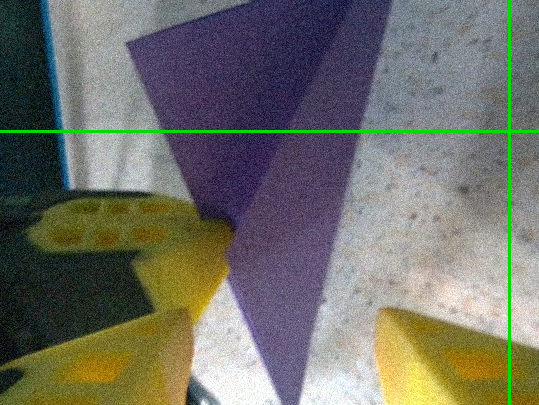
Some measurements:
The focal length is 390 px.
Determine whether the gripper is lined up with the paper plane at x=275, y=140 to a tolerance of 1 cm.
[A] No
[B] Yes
A
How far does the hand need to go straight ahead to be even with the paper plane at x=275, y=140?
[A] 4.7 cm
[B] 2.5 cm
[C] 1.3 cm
A
